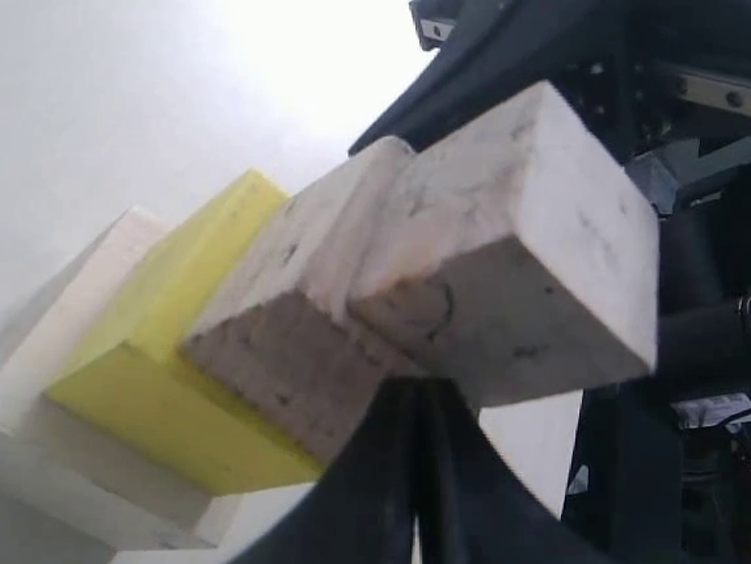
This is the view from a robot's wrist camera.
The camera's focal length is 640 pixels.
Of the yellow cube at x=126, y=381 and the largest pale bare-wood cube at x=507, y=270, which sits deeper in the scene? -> The yellow cube.
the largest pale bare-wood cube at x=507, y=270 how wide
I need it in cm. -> 5.4 cm.
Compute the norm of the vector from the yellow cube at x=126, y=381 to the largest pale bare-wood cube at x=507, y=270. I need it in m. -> 0.106 m.
